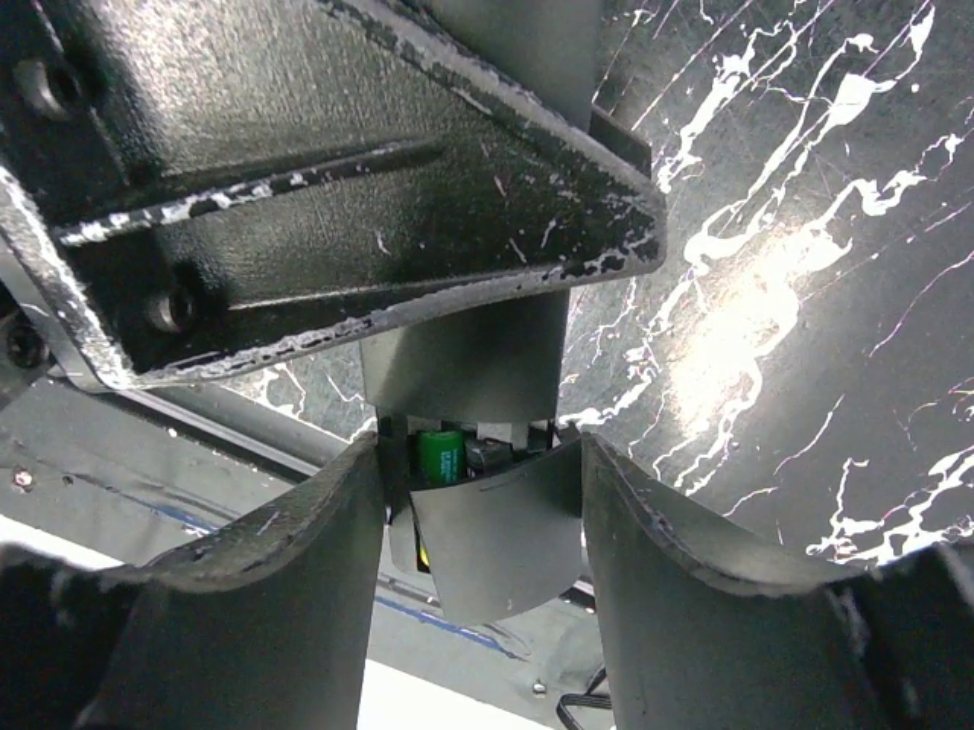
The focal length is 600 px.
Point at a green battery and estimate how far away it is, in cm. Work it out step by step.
Position in the image: (439, 450)
Edge pixels: (440, 430), (443, 485)
Span in the image = √((443 − 440)² + (485 − 430)²) = 55 px
Actual span ≈ 1.2 cm
Distance from the camera = focal length × actual span ÷ span in the image = 600 × 1.2 ÷ 55 = 13.1 cm
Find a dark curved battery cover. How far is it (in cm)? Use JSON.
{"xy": [502, 533], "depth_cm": 12.9}
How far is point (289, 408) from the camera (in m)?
0.322
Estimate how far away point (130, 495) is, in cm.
35.8
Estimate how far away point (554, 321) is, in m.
0.104
